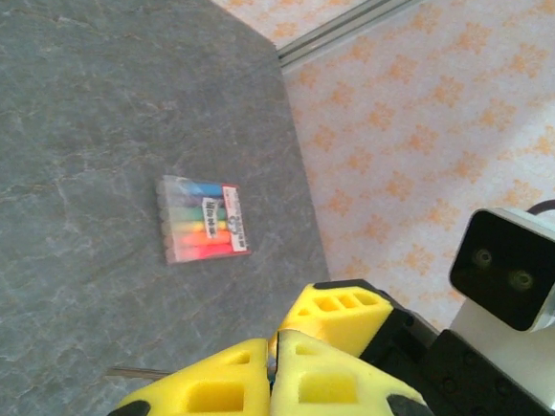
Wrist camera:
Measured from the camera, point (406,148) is 72 cm away.
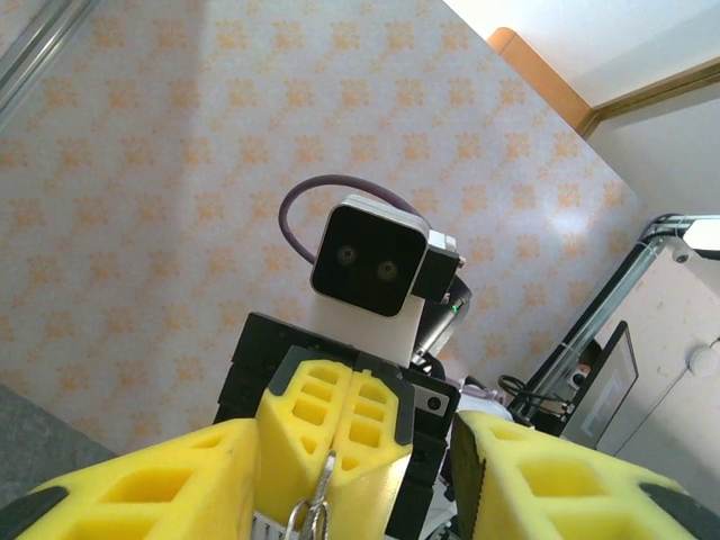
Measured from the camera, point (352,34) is 75 cm away.
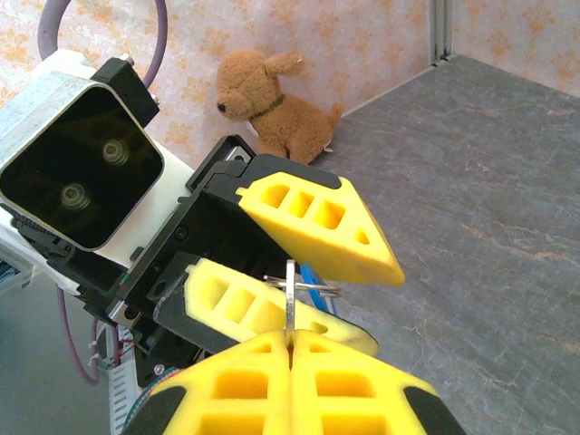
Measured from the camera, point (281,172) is 14 cm away.
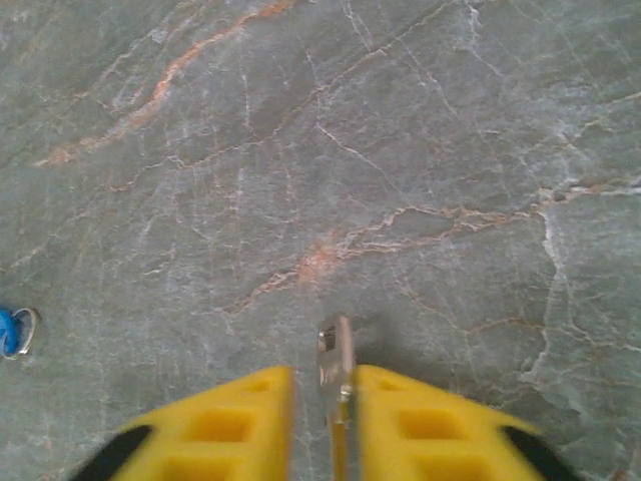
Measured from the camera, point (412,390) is 8 cm away.
